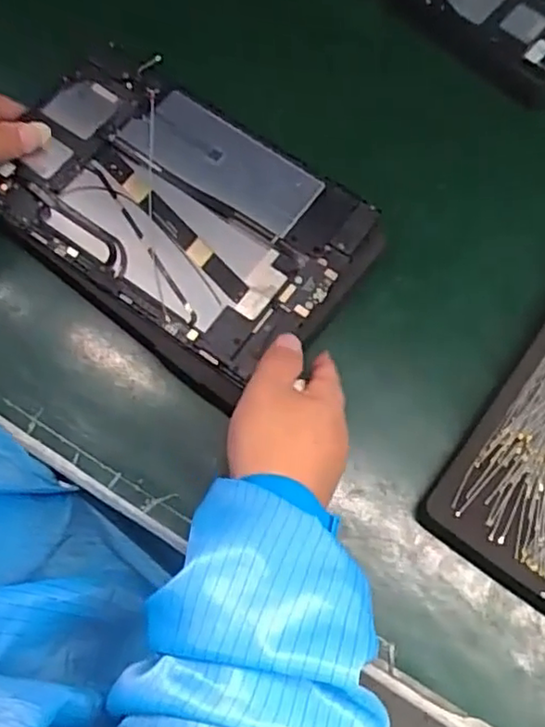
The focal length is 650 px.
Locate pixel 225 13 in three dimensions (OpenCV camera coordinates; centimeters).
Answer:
(-4.0, -30.2, 57.4)

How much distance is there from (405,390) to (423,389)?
11mm

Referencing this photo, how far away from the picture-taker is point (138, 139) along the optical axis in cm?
44.9

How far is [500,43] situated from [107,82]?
0.291 meters

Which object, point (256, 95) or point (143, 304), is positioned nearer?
point (143, 304)

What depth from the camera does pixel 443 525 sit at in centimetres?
37.5

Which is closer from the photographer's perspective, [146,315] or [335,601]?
[335,601]

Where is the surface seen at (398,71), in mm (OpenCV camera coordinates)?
(104, -240, 547)

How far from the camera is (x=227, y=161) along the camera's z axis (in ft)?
1.457

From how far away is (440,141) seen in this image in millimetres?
585

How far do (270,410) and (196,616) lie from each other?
0.364 ft

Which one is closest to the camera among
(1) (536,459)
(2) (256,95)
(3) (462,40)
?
(1) (536,459)

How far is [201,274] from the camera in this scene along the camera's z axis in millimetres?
418

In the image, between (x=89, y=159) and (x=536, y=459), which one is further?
(x=89, y=159)

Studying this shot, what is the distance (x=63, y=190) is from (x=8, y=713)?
321 millimetres

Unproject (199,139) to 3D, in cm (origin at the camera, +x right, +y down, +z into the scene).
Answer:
(-5.0, -15.3, 45.1)

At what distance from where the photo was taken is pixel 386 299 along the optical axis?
1.404 feet

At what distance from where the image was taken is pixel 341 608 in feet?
0.851

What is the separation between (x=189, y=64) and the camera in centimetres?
63.9

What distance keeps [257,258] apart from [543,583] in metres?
0.256

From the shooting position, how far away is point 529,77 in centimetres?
49.4

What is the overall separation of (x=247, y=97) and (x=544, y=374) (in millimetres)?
410

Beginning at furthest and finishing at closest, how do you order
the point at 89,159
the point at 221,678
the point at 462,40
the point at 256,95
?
the point at 256,95 > the point at 462,40 > the point at 89,159 > the point at 221,678
